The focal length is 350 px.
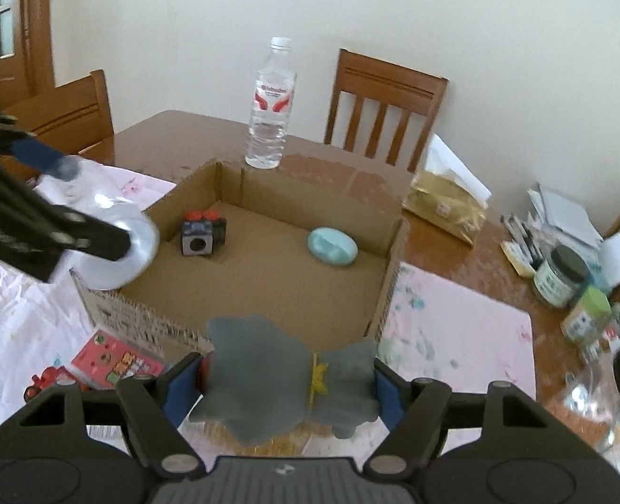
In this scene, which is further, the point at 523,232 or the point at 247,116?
the point at 247,116

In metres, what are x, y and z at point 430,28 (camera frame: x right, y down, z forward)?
(0.424, -0.774, 0.987)

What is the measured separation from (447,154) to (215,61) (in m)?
1.171

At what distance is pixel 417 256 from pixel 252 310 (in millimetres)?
253

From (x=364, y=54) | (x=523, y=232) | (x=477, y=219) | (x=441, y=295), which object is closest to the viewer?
(x=441, y=295)

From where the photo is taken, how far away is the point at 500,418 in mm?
65

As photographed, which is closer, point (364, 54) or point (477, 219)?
point (477, 219)

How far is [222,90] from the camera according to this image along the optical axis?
1342mm

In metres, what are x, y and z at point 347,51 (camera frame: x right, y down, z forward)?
(0.139, -0.697, 1.077)

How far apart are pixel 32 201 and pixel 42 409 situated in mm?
77

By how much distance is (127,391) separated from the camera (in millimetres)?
77

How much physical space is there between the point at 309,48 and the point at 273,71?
0.832m

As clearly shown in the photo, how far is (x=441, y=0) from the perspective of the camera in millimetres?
911

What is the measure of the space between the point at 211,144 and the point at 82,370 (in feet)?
1.611

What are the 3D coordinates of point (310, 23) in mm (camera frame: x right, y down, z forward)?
(19, -837, 1096)

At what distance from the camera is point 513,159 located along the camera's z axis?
1.151m

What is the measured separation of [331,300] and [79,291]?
0.803 ft

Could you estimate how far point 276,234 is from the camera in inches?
17.03

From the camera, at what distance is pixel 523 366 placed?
0.352 metres

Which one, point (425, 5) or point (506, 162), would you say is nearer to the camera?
point (425, 5)

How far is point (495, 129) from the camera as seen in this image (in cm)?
111.8

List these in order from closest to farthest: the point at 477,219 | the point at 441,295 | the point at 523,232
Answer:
the point at 441,295, the point at 477,219, the point at 523,232

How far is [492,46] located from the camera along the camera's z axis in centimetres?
94.9
